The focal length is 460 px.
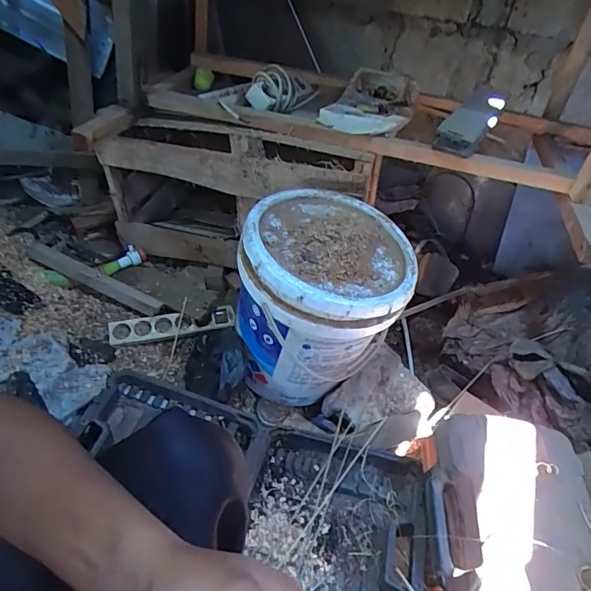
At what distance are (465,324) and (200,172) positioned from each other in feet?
2.23

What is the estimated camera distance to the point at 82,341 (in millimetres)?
942

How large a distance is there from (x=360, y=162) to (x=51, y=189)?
2.829 feet

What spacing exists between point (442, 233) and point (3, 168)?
1.21 m

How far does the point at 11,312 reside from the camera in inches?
35.56

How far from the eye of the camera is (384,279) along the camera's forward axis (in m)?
0.78

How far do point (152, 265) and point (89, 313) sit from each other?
21.5cm

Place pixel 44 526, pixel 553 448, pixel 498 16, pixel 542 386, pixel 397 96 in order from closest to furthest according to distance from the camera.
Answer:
pixel 44 526 < pixel 553 448 < pixel 542 386 < pixel 397 96 < pixel 498 16

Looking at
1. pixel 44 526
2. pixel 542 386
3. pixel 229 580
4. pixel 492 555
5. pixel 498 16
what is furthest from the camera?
pixel 498 16

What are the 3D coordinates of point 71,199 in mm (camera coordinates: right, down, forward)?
(-608, -260, 1263)

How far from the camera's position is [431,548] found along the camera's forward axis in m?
0.67

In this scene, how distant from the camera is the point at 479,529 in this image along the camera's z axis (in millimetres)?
623

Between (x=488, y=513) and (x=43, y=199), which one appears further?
(x=43, y=199)

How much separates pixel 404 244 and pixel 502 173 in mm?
231

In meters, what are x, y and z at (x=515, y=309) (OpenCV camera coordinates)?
(0.525, 0.032, 1.107)

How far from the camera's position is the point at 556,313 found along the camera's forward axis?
3.485 feet

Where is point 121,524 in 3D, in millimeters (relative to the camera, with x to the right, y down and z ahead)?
(-99, 130, 265)

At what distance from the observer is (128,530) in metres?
0.26

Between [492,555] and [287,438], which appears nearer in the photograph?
[492,555]

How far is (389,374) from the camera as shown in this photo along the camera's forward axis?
0.94m

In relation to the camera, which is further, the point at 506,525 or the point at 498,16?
the point at 498,16

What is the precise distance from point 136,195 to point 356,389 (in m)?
0.77

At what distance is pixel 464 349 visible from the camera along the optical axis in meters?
1.05
